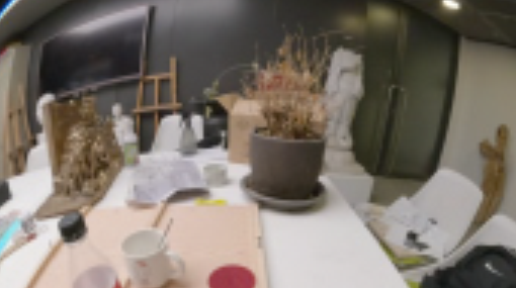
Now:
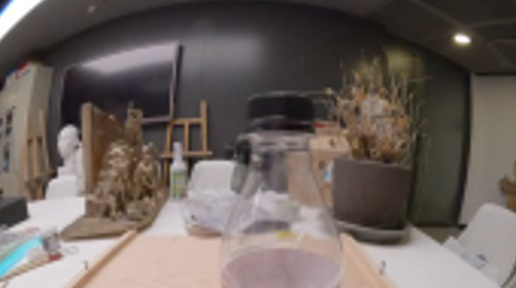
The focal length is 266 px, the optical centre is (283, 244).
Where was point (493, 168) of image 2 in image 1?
[474, 130]
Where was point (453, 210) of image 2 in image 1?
[430, 164]
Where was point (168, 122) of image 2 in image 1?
[139, 79]
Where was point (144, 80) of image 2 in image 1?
[117, 42]
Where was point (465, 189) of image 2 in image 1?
[444, 145]
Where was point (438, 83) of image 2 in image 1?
[422, 40]
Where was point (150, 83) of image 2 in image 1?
[122, 44]
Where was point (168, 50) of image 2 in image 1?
[140, 12]
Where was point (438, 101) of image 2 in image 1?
[421, 58]
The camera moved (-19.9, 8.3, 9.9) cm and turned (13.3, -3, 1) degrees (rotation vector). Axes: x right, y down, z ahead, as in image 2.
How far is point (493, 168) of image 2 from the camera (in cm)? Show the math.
In image 1: (474, 130)
Lens distortion: too large to triangulate
Depth ≈ 278.9 cm
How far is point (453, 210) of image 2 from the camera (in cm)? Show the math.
In image 1: (430, 164)
Lens distortion: too large to triangulate
Depth ≈ 341.1 cm
